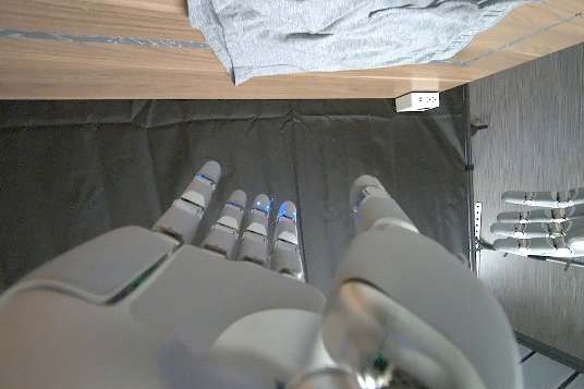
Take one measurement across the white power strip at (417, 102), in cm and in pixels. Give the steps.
Actual span ≈ 15.9 cm
Opposite edges: (396, 102), (438, 102)
Apparent span = 438 − 396 = 42 px
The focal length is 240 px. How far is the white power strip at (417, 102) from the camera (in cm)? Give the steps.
Distance = focal length × actual span / apparent span = 240 × 15.9 / 42 = 90.9 cm
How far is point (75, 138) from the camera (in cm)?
56.4
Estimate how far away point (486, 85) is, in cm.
165.9
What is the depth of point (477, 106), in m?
1.709
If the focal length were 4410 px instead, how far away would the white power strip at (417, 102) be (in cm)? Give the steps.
Distance = focal length × actual span / apparent span = 4410 × 15.9 / 42 = 1669.5 cm
